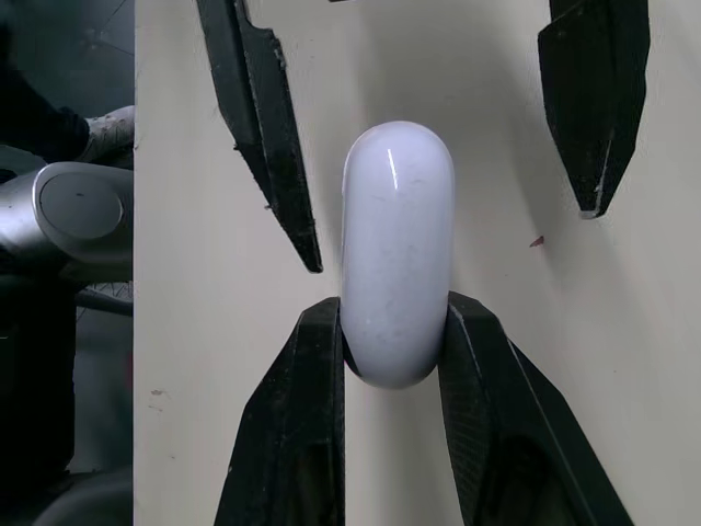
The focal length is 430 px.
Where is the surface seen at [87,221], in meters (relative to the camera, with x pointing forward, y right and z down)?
(0.332, -0.206, -0.034)

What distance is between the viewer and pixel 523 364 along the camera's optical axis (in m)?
0.068

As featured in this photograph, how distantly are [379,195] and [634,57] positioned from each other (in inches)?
2.76

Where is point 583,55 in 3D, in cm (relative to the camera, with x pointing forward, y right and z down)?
(10.2, 5.5, -5.0)

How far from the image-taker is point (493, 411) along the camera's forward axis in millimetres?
62

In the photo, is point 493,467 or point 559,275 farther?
point 559,275

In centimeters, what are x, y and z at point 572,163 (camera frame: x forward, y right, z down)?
(11.0, 5.7, -2.6)

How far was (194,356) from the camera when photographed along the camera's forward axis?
162 mm

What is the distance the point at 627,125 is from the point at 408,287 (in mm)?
67

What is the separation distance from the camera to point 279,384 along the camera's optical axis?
2.68 inches

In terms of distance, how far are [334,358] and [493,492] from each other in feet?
0.101

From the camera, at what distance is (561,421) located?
6.2 centimetres

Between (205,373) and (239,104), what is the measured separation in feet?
0.350

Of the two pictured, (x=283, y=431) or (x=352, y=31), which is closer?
(x=283, y=431)

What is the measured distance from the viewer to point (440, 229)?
7.7 centimetres

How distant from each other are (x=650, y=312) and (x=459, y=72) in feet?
0.406

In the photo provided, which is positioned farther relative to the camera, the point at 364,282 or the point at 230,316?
the point at 230,316

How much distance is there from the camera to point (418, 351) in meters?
0.078

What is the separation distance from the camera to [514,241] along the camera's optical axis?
0.165m

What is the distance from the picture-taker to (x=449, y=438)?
0.077m
